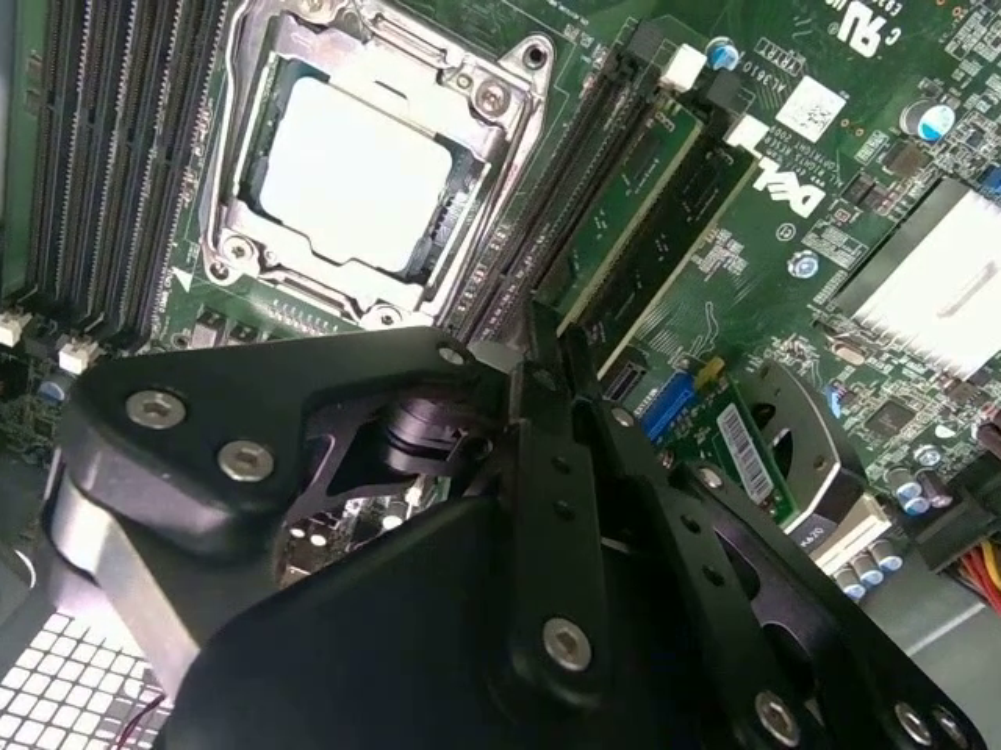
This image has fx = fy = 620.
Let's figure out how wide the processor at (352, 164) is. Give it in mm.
44 mm.
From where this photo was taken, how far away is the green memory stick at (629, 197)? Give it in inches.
6.0 in.
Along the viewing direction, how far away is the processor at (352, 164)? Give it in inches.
6.3 in.
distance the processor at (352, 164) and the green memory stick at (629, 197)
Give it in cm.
7.1 cm.
